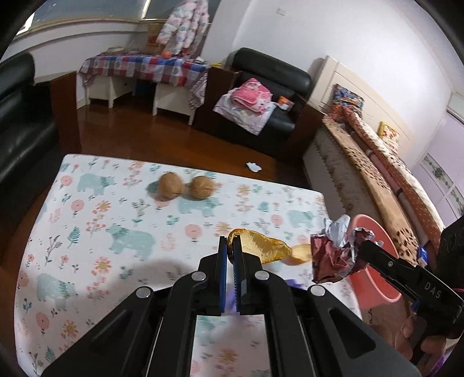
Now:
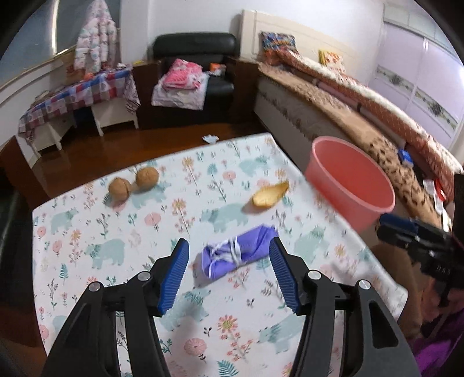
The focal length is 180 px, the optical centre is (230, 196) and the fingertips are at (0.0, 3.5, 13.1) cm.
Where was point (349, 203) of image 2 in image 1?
[367, 283]
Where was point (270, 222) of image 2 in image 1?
[299, 278]
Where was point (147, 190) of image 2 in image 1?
[196, 199]
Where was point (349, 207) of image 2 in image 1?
[364, 286]
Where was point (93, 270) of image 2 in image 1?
[110, 252]
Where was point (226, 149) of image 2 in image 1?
[281, 192]
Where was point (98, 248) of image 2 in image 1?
[124, 233]
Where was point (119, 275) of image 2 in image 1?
[138, 270]
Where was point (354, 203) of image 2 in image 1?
[371, 284]
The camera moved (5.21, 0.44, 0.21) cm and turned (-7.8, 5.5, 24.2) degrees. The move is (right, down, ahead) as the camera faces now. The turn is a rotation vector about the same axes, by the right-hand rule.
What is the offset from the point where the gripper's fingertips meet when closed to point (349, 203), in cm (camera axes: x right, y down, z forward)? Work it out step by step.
Same point in image 1: (367, 283)
Lens distortion: too large to triangulate
Estimated depth ≈ 24.3 cm
Right of the camera ≈ 19.3 cm
Down from the camera ≈ 1.1 cm
From the fingertips = (right, down, depth) − fingertips = (19.3, 1.1, 24.3) − (0.0, 3.5, 13.1) = (19.3, -2.4, 11.2) cm
Would closing now pinch that exact spot? no
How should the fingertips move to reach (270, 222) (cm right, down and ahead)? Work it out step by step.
Same point in image 1: (299, 278)
Lens distortion: too large to triangulate
Estimated depth ≈ 24.5 cm
Right of the camera ≈ 5.6 cm
Down from the camera ≈ 3.6 cm
From the fingertips = (right, down, depth) − fingertips = (5.6, 3.6, 24.5) − (0.0, 3.5, 13.1) = (5.6, 0.1, 11.4) cm
Would closing now pinch that exact spot? no
